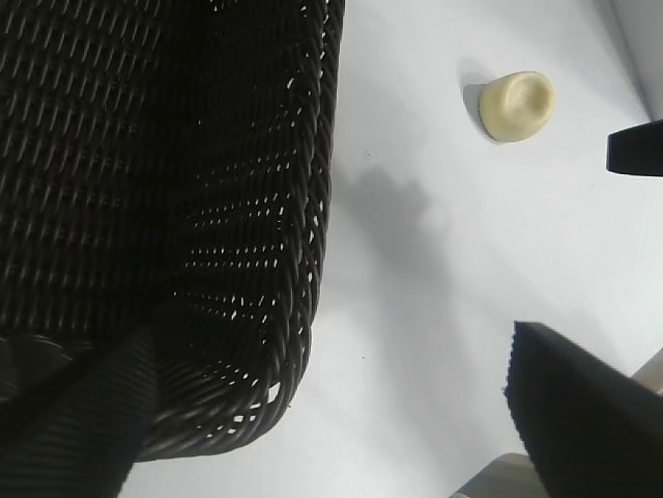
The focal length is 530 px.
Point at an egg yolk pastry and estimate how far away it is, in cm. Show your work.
Pixel: (518, 106)
Edges: (507, 75), (528, 138)
Apparent size = √((528 - 507)² + (138 - 75)²) = 66 px
Real size ≈ 5.1 cm
Distance = focal length × real size / apparent size = 530 × 5.1 / 66 = 41.0 cm
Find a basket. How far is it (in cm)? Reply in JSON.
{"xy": [310, 156], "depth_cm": 24.1}
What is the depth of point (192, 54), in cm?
33.0
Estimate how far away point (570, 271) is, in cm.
46.7
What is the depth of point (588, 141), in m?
0.50
